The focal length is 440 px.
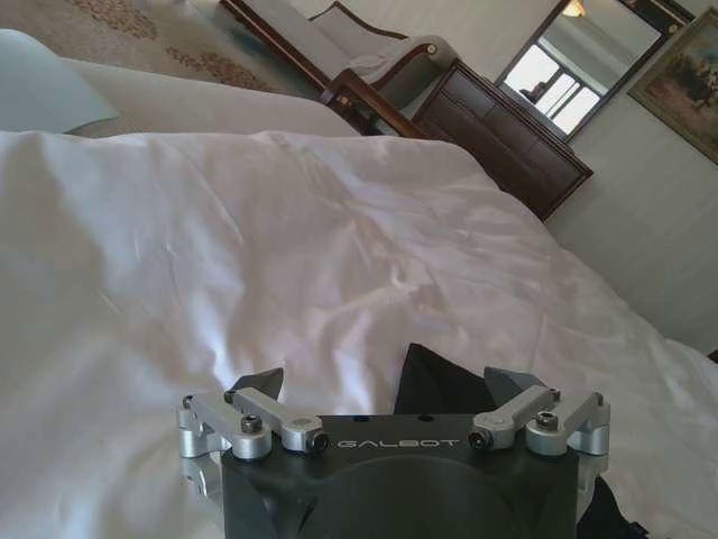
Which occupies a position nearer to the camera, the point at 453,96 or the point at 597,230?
the point at 453,96

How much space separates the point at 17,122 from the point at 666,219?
352.1 cm

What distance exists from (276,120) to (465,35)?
253.8cm

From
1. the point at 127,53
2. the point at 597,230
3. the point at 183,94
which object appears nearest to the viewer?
the point at 183,94

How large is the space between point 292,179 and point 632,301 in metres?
3.423

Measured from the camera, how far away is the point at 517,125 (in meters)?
2.791

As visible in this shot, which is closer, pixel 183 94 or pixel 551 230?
pixel 183 94

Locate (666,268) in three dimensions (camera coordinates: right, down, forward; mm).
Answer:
(2133, -46, 3075)

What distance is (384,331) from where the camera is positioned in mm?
408

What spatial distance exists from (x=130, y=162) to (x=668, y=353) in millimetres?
1365

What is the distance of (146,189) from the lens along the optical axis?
314mm

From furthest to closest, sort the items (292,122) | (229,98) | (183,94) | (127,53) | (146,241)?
(127,53), (292,122), (229,98), (183,94), (146,241)

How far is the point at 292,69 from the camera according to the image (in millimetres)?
3387

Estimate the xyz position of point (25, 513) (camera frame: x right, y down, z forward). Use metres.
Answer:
(-0.137, 0.097, 0.179)

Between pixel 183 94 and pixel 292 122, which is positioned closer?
pixel 183 94

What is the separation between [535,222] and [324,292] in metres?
1.134

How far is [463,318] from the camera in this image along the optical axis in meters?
0.564

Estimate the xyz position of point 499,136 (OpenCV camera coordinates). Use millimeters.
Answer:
(889, -895, 2845)

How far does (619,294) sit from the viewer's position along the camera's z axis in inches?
127.08

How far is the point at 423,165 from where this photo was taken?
1006mm

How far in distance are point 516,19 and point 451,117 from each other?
841 mm

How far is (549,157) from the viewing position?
2.771 meters

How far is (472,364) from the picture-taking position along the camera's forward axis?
46.1cm
